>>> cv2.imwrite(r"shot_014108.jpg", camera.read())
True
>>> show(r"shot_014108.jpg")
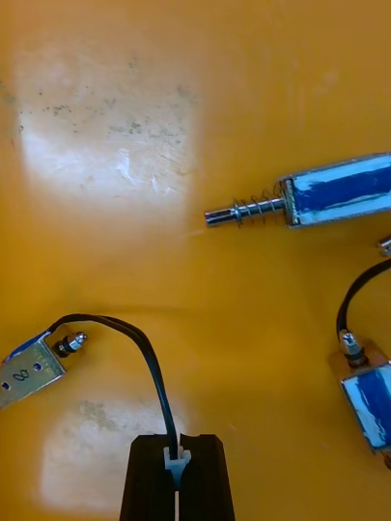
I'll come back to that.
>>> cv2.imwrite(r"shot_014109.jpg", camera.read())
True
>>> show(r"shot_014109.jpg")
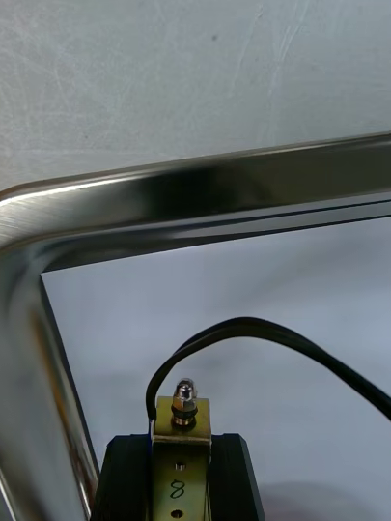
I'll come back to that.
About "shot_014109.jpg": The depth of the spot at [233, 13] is 9.4 centimetres.
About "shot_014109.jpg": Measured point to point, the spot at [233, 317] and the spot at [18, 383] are 6.4 centimetres apart.
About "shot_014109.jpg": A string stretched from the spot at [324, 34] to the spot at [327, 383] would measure 10.2 centimetres.
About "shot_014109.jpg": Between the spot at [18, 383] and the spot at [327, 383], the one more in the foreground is the spot at [18, 383].
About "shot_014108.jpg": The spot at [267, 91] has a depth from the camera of 11.2 centimetres.
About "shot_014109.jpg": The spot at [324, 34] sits 9.7 centimetres from the camera.
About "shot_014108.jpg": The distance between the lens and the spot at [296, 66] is 11.0 centimetres.
